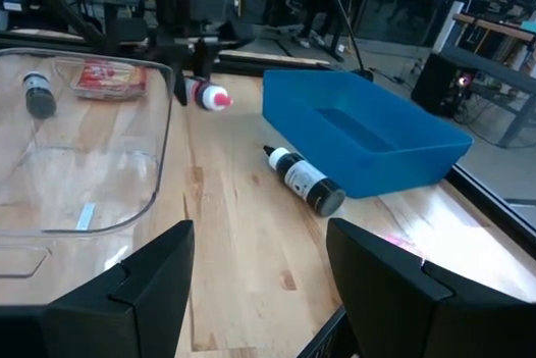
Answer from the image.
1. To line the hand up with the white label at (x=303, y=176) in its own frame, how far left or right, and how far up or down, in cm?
Right: 6.0 centimetres / down: 6.5 centimetres.
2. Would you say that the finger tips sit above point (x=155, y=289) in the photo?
Yes.
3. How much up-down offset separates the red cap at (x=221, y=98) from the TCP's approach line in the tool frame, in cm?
Up: 0.9 centimetres.
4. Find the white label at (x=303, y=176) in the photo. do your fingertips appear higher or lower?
Lower.
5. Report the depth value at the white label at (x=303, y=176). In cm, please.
35.5 centimetres.
